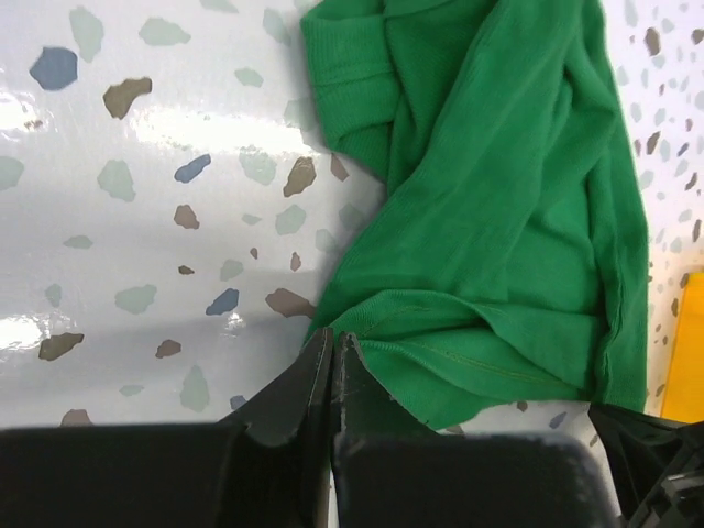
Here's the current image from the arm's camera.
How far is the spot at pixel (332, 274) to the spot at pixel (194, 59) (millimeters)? Straight line: 108 mm.
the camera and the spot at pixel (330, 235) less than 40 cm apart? Yes
